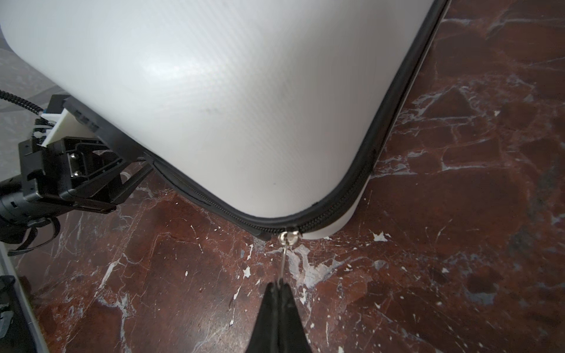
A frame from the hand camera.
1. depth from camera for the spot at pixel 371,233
about 19.6 cm
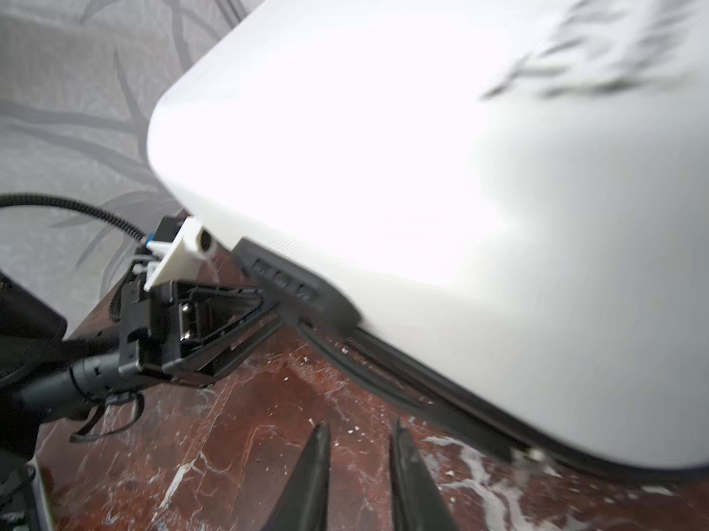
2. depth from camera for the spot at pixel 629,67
about 6.4 cm
